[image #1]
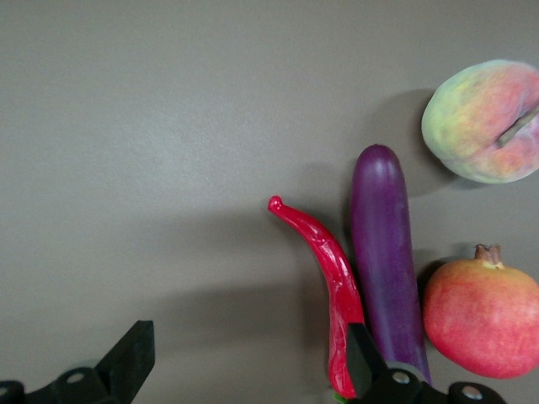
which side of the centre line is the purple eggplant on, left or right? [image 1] right
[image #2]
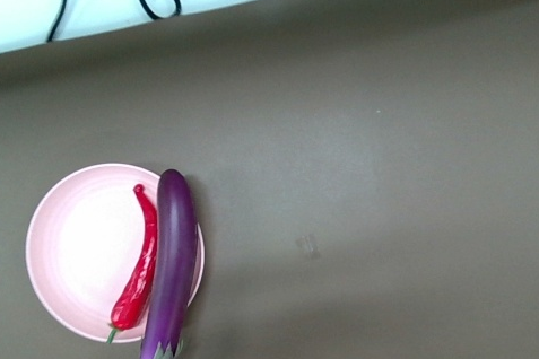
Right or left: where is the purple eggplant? left
